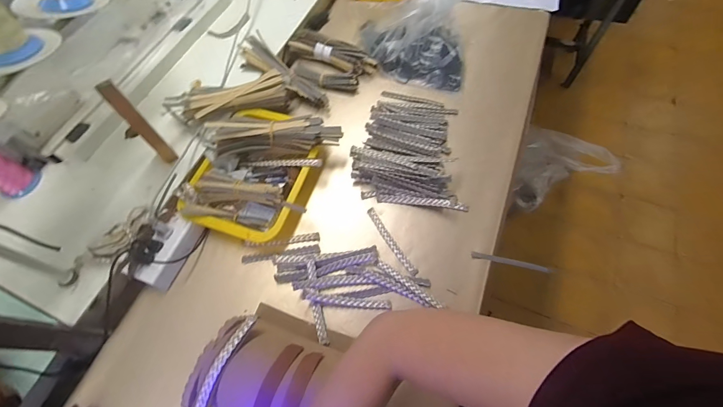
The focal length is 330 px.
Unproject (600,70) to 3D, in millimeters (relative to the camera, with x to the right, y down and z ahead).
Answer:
(1101, -611, 1514)

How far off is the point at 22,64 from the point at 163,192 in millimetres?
234

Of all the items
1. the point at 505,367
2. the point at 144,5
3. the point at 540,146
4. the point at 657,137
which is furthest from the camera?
the point at 657,137

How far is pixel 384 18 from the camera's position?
2.367ft

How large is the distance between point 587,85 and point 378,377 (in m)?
1.818

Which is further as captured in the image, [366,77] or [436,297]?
[366,77]

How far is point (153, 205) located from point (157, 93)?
0.303 metres

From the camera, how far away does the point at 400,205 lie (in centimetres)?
58.4

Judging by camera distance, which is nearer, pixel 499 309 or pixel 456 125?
pixel 456 125

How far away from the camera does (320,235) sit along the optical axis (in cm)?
57.2

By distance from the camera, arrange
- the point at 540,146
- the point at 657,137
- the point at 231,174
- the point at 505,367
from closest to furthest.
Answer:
the point at 505,367 → the point at 231,174 → the point at 540,146 → the point at 657,137

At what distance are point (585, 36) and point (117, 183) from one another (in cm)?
192.3

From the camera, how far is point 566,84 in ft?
5.371

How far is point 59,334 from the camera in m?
0.442

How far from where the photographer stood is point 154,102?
2.268 ft

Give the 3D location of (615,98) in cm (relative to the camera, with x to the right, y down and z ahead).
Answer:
(118.1, -48.7, 153.0)

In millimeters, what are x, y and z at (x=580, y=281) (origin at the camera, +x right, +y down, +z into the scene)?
(813, 291, 1223)

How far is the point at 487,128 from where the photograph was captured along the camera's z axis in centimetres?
64.9

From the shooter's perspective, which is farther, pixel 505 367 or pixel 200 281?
pixel 200 281

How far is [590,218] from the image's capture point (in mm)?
1248

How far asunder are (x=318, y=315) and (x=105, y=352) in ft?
1.085

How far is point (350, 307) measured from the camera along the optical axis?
508mm

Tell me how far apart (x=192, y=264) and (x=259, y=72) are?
1.402 feet
